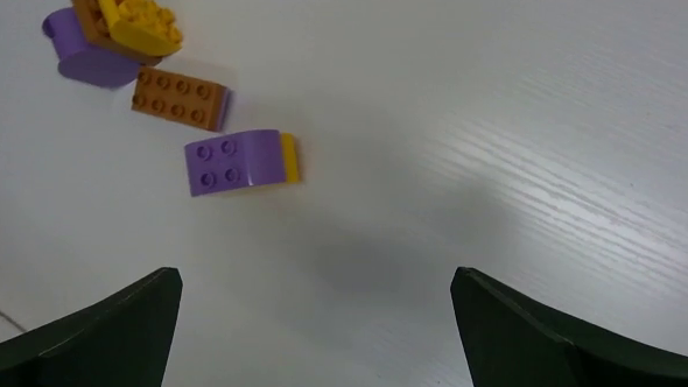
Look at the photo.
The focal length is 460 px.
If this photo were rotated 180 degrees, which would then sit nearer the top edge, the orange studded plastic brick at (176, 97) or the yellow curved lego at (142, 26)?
the orange studded plastic brick
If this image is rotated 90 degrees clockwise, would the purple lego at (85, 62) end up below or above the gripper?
above
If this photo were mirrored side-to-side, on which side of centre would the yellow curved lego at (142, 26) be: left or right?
right
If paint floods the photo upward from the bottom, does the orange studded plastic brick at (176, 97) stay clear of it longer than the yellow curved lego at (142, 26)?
no
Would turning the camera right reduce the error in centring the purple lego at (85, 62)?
no
